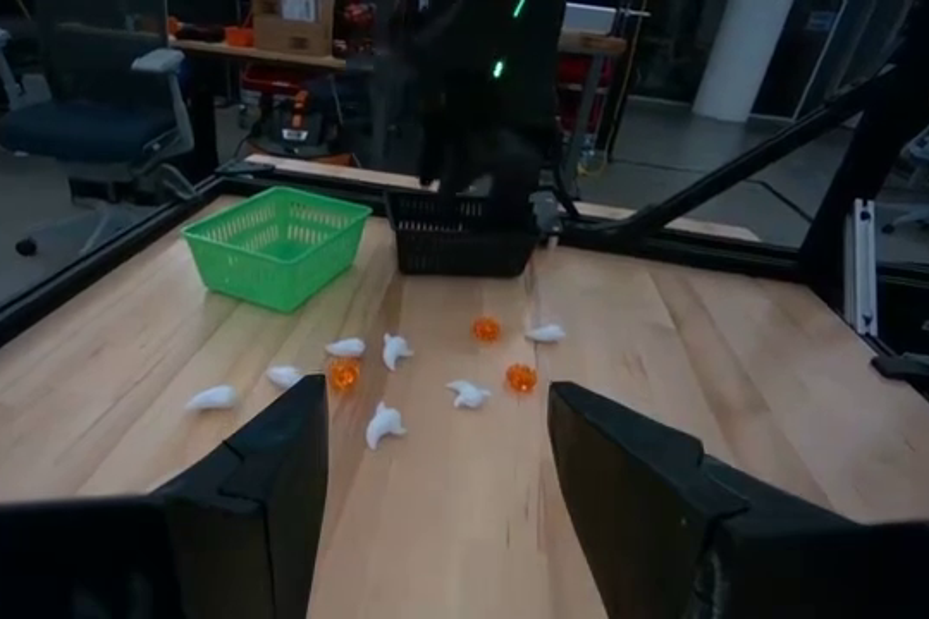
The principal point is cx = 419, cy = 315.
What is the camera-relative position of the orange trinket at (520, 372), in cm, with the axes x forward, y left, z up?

(43.3, -7.9, -4.5)

